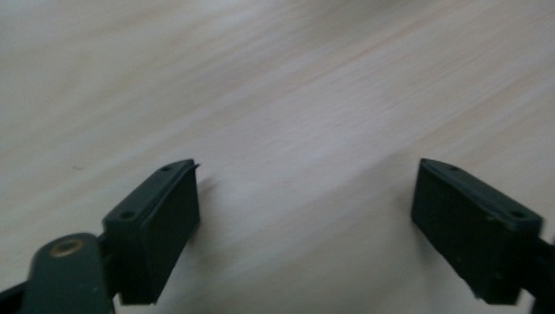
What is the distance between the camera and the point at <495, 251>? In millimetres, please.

62 millimetres

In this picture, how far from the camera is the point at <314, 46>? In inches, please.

5.2 inches

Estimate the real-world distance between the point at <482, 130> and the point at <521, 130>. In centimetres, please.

1.7 centimetres

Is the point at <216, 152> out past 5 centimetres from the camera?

Yes

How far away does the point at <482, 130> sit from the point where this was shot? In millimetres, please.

119 millimetres

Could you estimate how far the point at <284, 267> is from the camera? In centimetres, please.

9.9 centimetres

